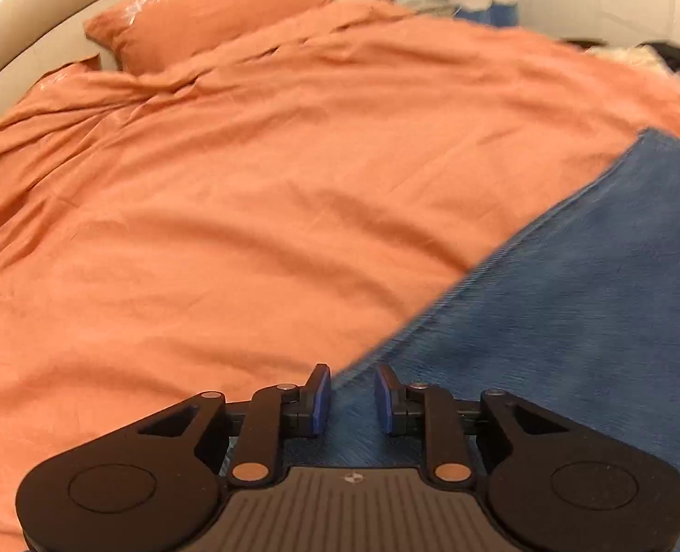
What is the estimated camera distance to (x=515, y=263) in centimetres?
17.3

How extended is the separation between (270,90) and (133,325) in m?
0.337

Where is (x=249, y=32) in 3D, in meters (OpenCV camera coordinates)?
(-0.222, -0.592, 0.661)

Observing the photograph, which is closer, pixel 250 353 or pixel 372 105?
pixel 250 353

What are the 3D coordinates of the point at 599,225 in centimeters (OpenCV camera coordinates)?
(17.4, -3.6, 18.3)

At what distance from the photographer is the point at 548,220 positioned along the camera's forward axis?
7.38 inches

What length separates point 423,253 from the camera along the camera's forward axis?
19.7cm

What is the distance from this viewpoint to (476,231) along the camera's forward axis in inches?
7.62

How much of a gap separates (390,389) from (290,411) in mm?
34

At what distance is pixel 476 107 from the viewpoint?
290mm

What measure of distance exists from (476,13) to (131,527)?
168.2 cm

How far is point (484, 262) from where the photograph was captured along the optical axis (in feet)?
0.575

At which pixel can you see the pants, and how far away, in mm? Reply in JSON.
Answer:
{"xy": [582, 314], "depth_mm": 153}

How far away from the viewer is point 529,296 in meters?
0.162

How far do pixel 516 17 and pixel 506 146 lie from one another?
170.6 centimetres

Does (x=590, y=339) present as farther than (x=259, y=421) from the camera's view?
Yes

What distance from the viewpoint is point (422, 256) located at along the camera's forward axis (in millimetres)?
196

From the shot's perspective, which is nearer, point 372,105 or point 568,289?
point 568,289
